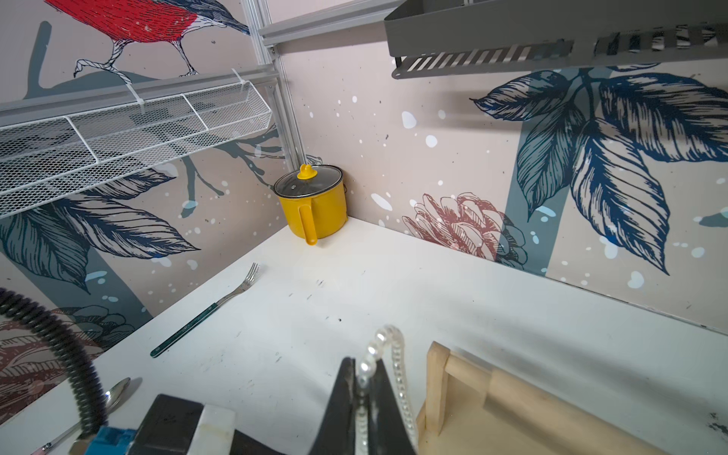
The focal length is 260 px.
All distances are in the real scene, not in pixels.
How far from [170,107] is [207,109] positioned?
0.243 ft

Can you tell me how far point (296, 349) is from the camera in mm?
407

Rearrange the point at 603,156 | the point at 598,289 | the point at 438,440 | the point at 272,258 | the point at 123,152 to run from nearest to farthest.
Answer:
the point at 438,440, the point at 603,156, the point at 123,152, the point at 598,289, the point at 272,258

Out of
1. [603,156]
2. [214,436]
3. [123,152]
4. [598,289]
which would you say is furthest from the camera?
[598,289]

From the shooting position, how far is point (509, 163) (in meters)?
0.442

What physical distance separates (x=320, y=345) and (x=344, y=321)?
5.3 centimetres

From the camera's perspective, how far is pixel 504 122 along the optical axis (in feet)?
1.381

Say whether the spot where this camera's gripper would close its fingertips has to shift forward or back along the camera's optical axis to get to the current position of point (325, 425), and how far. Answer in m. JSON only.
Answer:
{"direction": "back", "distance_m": 0.031}

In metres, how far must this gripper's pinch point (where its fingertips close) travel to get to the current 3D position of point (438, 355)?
0.148

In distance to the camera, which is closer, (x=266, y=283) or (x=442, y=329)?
(x=442, y=329)

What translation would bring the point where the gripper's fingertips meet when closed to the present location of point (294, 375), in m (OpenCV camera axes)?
(-0.099, 0.157, 0.280)

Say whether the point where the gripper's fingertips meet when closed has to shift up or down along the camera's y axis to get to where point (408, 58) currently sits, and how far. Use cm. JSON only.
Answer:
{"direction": "up", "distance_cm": 26.1}

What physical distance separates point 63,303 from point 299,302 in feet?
1.326

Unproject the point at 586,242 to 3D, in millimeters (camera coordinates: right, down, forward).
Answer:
(375, 28, 426)

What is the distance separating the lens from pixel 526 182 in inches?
17.36

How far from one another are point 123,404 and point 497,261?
67.4 centimetres

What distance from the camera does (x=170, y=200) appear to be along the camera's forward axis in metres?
0.539

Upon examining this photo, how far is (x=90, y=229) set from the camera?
452 mm

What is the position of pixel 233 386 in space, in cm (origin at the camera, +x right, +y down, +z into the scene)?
(-18.9, 22.1, 37.4)

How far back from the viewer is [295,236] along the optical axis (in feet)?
2.180

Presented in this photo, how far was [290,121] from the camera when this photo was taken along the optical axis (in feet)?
2.272

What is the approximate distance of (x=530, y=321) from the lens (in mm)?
397

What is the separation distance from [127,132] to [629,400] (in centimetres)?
79.9

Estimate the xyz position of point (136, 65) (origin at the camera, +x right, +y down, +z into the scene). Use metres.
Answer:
(-0.399, -0.263, 0.450)

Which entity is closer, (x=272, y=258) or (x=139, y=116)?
(x=139, y=116)

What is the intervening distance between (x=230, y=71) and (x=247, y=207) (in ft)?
0.967

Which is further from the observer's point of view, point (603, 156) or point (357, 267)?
point (357, 267)
